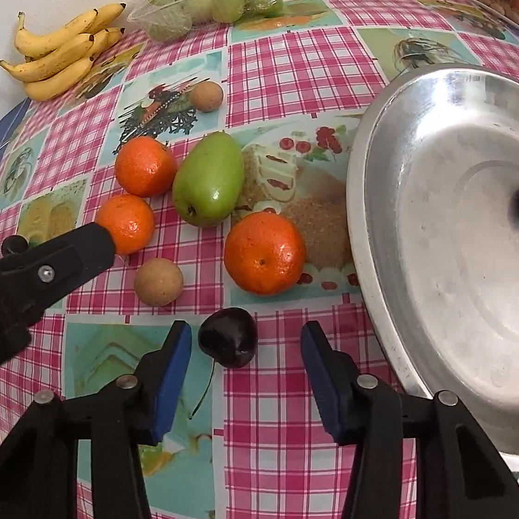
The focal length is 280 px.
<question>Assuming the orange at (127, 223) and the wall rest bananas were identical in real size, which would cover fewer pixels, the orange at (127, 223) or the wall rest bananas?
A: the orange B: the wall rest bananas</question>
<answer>B: the wall rest bananas</answer>
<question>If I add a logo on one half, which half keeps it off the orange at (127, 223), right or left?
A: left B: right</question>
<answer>B: right</answer>
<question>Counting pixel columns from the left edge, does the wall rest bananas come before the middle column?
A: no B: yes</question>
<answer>B: yes</answer>
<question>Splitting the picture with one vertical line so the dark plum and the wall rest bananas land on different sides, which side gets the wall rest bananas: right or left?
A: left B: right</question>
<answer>A: left</answer>
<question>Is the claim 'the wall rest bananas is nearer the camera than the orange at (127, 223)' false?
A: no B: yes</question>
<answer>B: yes</answer>
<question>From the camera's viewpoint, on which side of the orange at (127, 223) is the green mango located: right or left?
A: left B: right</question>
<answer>B: right</answer>
